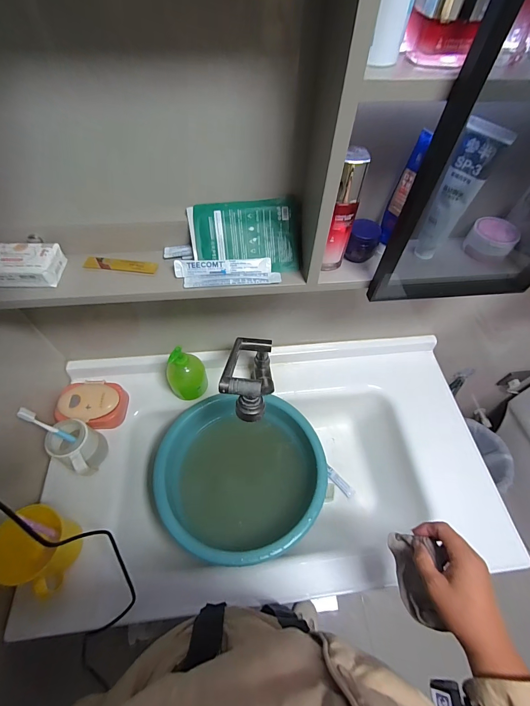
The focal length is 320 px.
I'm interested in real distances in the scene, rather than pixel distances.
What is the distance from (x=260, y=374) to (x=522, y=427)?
3.715 ft

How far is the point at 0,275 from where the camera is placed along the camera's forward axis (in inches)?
16.95

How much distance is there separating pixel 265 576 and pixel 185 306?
68.7 cm

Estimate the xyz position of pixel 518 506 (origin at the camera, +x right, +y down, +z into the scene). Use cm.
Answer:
(103.6, 62.7, 128.9)

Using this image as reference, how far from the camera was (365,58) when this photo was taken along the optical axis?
262 mm

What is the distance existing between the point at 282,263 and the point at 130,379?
0.484 meters

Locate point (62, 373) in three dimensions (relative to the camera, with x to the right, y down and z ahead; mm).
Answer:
(-470, 47, 729)

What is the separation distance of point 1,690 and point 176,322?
2.527 feet

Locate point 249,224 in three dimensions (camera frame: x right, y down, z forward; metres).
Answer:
(-0.024, -0.190, 0.465)

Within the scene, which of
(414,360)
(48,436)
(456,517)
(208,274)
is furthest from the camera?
(414,360)

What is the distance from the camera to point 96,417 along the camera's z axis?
674 millimetres

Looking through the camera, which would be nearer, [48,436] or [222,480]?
[48,436]

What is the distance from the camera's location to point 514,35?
0.292m

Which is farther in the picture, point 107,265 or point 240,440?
point 240,440

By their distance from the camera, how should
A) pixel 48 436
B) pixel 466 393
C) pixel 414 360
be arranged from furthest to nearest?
pixel 466 393, pixel 414 360, pixel 48 436

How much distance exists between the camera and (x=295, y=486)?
703 mm

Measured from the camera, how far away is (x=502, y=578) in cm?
134.0

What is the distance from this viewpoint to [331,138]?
31.5 centimetres

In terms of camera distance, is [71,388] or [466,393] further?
[466,393]

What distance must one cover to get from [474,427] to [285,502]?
0.997 m

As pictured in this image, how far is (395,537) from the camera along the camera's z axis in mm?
470

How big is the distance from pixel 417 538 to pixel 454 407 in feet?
1.355

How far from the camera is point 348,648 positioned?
0.237 metres
